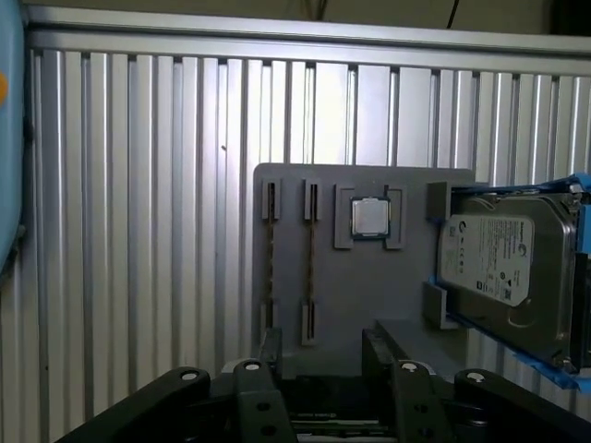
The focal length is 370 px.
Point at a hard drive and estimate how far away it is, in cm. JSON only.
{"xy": [512, 263], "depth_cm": 23.9}
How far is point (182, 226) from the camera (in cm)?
33.2
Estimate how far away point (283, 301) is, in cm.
33.4
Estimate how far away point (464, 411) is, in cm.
10.2
